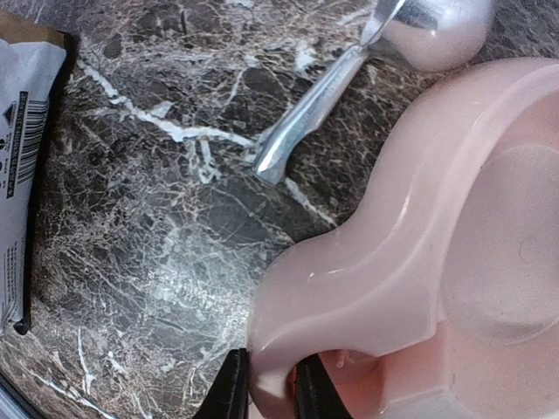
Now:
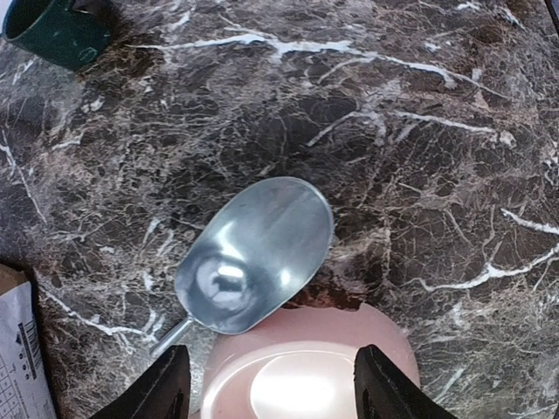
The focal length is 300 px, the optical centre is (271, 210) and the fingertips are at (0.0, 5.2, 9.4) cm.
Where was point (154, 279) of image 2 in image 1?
[317, 56]
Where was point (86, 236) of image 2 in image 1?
out of view
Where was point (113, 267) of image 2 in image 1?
[242, 27]
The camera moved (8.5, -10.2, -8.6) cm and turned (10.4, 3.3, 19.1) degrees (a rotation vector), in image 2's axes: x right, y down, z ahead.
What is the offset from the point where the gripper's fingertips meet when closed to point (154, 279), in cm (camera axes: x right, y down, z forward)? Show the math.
Match in image 1: (317, 56)
Lens distortion: too large to triangulate
Estimated depth ~ 21.7 cm
Right of the camera ~ -9.1 cm
Down from the camera ~ 5.4 cm
From the fingertips = (right, down, depth) - fingertips = (-9.1, 5.4, 21.7) - (0.0, 5.2, 9.4) = (-9.1, 0.2, 12.3) cm
Would the fingertips close on that exact spot? no
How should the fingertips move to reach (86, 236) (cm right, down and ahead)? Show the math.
Match in image 1: out of view, so can't triangulate
Estimated depth ~ 22.8 cm
Right of the camera ~ -16.2 cm
Down from the camera ~ 2.3 cm
From the fingertips = (right, down, depth) - fingertips = (-16.2, 2.3, 22.8) - (0.0, 5.2, 9.4) = (-16.2, -2.9, 13.4) cm
Would the fingertips close on that exact spot? no
